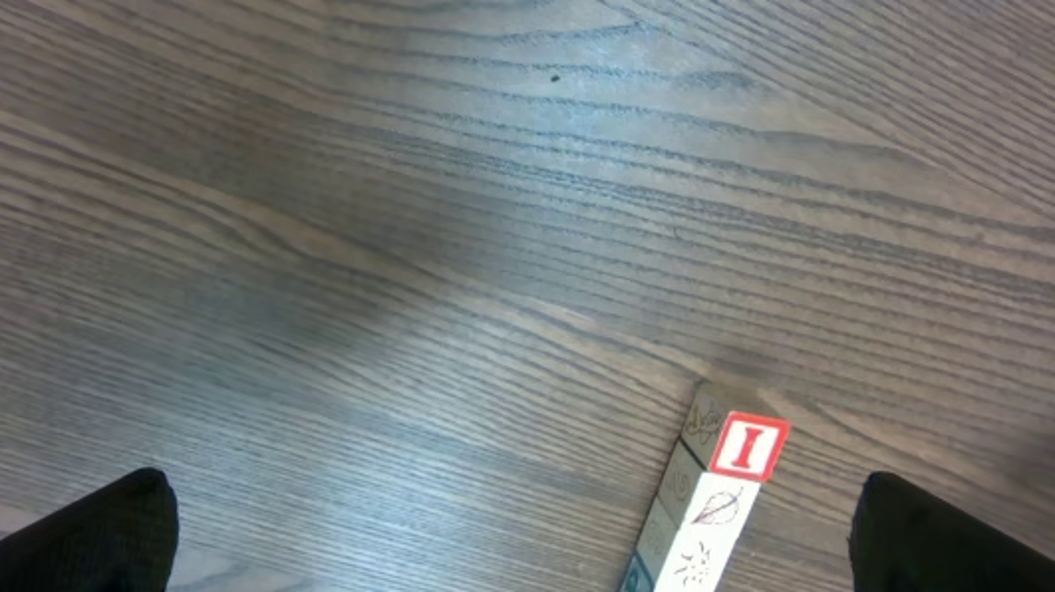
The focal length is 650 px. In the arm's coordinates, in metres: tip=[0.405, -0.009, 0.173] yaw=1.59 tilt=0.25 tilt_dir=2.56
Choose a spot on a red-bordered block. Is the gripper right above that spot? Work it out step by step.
Red-bordered block: pixel (752, 438)
Where the gripper would land: (441, 256)
Offset right in the image ≈ 0.130 m
Offset up in the image ≈ -0.076 m
Image right, in the arm's axes = (cos(yaw), sin(yaw)) = (cos(1.59), sin(1.59)) = (-0.019, 1.000)
Image up, in the arm's axes = (-sin(yaw), cos(yaw)) = (-1.000, -0.019)
Move = offset right × image right + offset up × image up = 0.130 × (-0.019, 1.000) + (-0.076) × (-1.000, -0.019) = (0.074, 0.131) m
Target = tip + move = (0.405, -0.009) + (0.074, 0.131) = (0.479, 0.122) m
Distance to move = √(0.074² + 0.131²) = 0.150 m
Lined up (within 0.02 m)? 0.150 ≥ 0.02, so no
